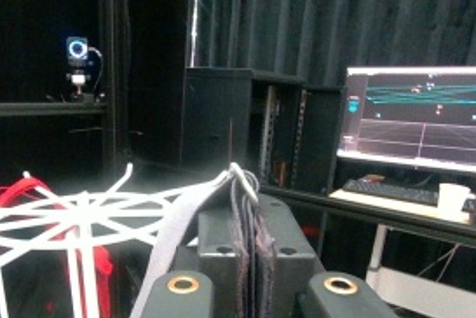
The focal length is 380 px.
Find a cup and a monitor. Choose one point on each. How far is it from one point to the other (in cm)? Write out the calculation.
Cup: at (452, 193), depth ≈ 108.9 cm
Monitor: at (445, 117), depth ≈ 130.1 cm
Difference across the image ≈ 29.3 cm
Depth difference = 130.1 − 108.9 = 21.2 cm
Straight-line distance = √(difference across the image² + depth difference²) = √(29.3² + 21.2²) = 36.2 cm
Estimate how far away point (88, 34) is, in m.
1.415
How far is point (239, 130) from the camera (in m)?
1.538
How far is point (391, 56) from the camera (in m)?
1.698
